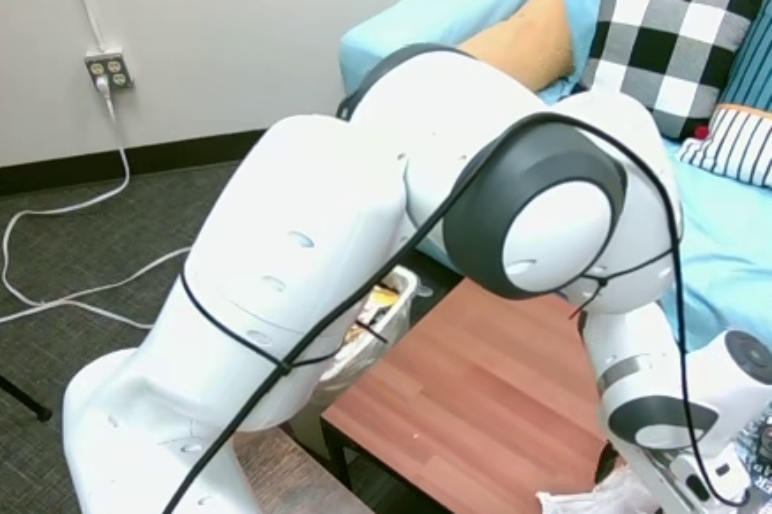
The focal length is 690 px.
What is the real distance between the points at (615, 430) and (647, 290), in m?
0.236
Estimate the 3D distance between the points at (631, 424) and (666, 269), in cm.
23.1
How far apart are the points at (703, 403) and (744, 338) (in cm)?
8.1
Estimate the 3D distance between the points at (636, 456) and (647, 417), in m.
0.206
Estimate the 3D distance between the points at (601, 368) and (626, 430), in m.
0.070
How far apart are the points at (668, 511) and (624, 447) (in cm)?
9.0
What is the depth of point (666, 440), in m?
0.701
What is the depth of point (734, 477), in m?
0.769
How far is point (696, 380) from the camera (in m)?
0.681
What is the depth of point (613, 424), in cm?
70.4
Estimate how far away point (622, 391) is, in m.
0.694
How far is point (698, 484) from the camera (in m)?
0.762
